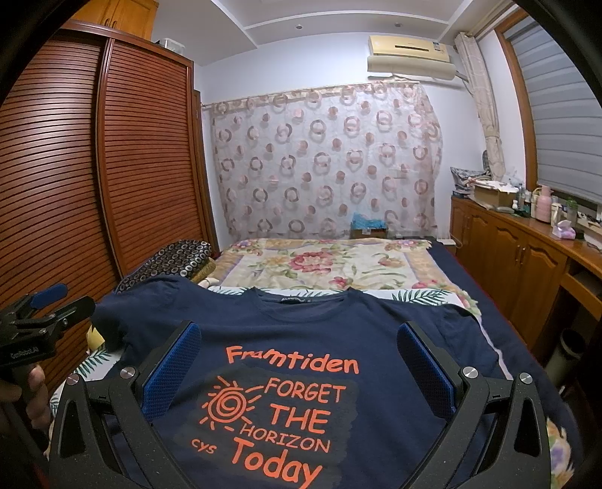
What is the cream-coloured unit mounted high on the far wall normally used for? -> It is an air conditioner, used to cool or heat the air in a room.
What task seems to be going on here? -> Handling or folding a T-shirt
Depth to pixel (x=439, y=268), please. Answer in cm. -> 108.5
In this image, which is closer: pixel (x=475, y=155) or pixel (x=140, y=117)? -> pixel (x=140, y=117)
The bed located at (x=331, y=263) is how far from the camera (cm)? -> 127.0
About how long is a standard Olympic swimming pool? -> 50 metres
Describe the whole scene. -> This is a bedroom with a large wooden louvred wardrobe on the left, wooden cabinets on the right and a patterned curtain on the far wall. A navy garment with orange printing is spread out on a bed with floral bedding. Black gripper fingers with blue pads reach in from the bottom of the view.
Which is closer: pixel (x=478, y=355), pixel (x=406, y=283)? -> pixel (x=478, y=355)
